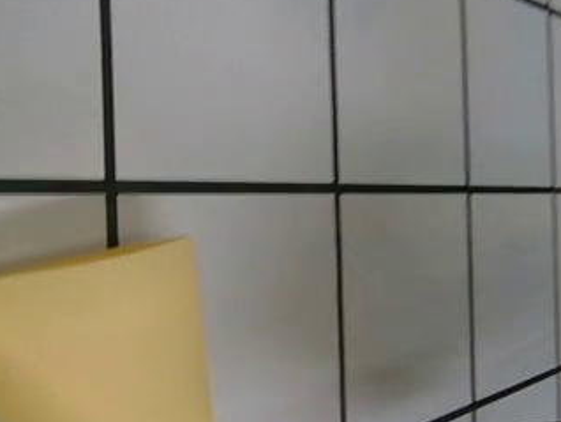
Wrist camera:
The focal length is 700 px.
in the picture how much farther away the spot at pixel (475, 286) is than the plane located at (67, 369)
about 16.8 cm
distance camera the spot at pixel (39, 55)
about 16.8 cm
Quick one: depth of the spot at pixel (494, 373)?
about 35.0 cm
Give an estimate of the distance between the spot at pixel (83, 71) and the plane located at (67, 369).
about 7.7 cm
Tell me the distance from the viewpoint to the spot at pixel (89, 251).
about 17.7 cm
